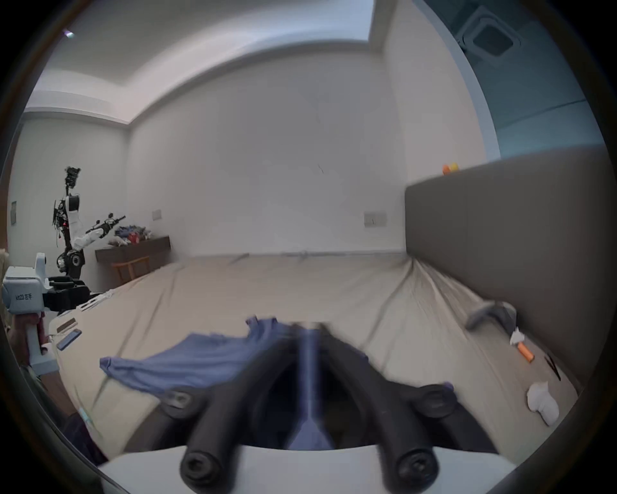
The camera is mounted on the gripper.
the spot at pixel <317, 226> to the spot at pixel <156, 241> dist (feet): 5.1
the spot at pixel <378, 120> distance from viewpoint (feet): 3.7
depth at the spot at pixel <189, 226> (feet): 4.9
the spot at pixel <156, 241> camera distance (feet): 4.5
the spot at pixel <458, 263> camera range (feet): 2.0
